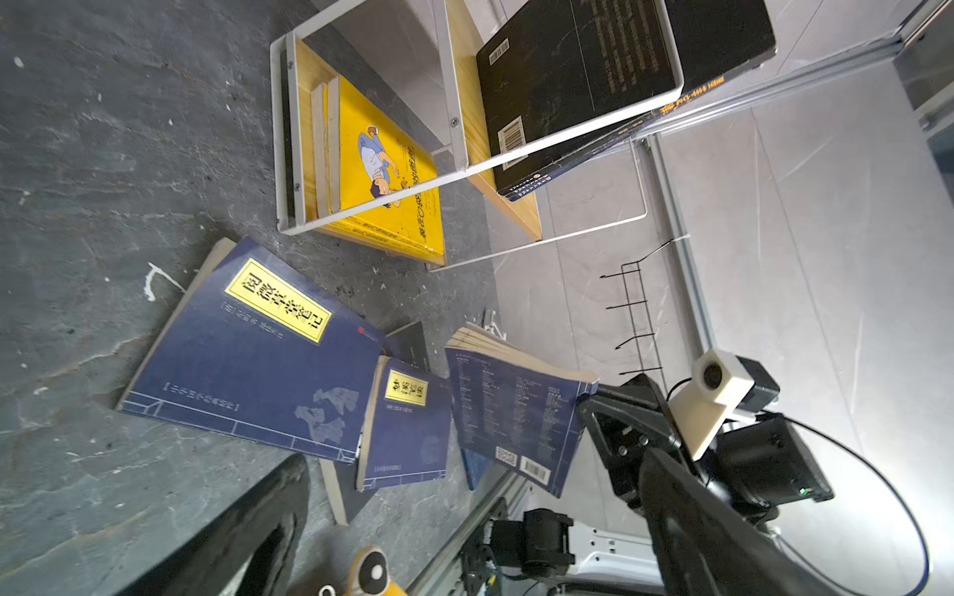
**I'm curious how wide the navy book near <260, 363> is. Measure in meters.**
0.184 meters

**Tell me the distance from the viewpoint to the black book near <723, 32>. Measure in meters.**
0.213 meters

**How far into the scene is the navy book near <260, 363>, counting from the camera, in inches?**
10.8 inches

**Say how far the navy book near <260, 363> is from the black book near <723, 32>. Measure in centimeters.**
40.2 centimeters

